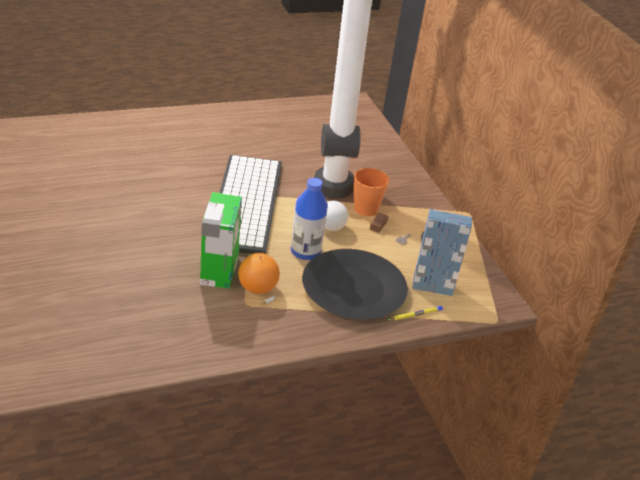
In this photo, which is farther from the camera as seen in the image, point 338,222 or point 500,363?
point 500,363

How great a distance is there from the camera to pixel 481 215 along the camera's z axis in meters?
2.208

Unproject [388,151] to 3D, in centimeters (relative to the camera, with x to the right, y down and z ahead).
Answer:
(17.9, -23.1, 221.1)

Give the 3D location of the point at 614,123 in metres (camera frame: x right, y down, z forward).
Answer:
(0.584, -0.231, 1.680)

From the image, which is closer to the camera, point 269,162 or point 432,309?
point 432,309

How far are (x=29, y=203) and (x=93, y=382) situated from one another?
21.94 inches

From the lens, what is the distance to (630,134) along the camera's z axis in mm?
1641

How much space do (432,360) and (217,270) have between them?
3.586 ft

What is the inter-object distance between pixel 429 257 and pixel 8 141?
41.91 inches

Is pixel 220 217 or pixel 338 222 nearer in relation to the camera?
pixel 220 217

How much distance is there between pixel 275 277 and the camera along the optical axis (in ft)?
5.546

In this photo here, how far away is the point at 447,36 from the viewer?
225.7 centimetres

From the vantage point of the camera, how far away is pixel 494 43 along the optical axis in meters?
2.049

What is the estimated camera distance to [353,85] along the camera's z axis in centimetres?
187.1

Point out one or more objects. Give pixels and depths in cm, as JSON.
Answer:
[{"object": "keyboard", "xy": [256, 198], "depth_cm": 195.0}]

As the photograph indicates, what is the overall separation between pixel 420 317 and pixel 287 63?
293.5 cm

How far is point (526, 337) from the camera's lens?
2.079 m

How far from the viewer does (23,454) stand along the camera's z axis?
7.793ft
